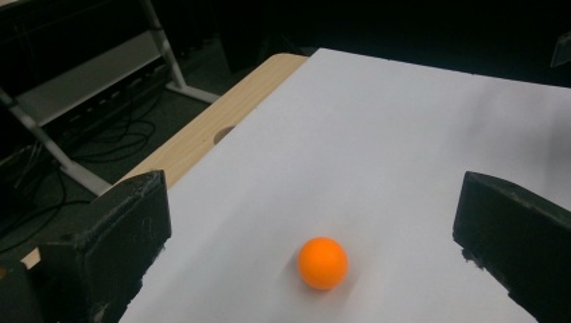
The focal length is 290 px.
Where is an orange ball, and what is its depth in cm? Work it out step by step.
Location: (322, 259)
Endpoints: (323, 237), (323, 288)
Size in the image = 288 − 237 = 51 px
Actual size ≈ 3.8 cm
Depth = focal length × actual size ÷ size in the image = 290 × 3.8 ÷ 51 = 21.6 cm
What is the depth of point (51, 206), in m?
1.251
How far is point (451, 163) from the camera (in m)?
0.319
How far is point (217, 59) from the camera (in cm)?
208.8
